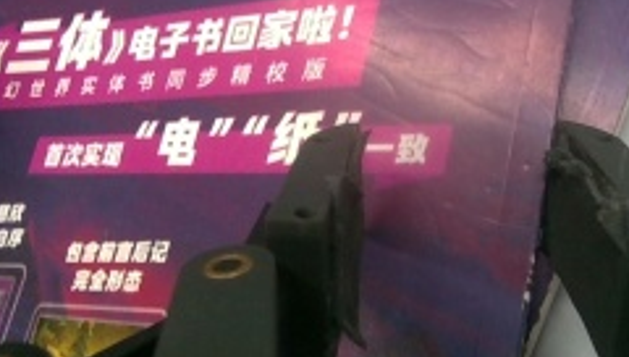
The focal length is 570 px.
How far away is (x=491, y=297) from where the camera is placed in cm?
9.8

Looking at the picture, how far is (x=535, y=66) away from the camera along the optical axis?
83mm

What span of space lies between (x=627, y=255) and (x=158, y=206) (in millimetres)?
98

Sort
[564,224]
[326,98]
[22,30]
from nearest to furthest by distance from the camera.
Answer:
[564,224], [326,98], [22,30]

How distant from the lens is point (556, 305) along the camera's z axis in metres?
0.10

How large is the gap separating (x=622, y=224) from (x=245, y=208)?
0.211 feet

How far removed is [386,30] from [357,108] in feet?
0.05

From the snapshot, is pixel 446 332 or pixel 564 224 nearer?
pixel 564 224

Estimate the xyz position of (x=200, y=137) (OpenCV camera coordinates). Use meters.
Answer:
(-0.024, -0.009, 0.127)

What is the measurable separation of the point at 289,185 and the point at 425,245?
1.02 inches

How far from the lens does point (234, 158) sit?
111 millimetres

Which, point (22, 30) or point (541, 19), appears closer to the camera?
point (541, 19)

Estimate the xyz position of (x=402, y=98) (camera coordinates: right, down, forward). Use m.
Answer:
(0.015, -0.013, 0.093)

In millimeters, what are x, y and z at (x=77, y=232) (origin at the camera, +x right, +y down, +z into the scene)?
(-55, 12, 145)

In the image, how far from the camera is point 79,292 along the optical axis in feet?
0.42

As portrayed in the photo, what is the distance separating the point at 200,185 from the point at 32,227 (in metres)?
0.06

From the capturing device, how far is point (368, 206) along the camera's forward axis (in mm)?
94

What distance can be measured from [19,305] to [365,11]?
97mm

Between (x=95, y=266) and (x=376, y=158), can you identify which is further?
(x=95, y=266)

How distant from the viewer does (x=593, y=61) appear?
0.10 m

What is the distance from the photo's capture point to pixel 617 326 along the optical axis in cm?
6.6

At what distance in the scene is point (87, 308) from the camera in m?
0.12

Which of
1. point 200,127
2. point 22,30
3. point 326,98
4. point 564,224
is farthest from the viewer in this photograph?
point 22,30
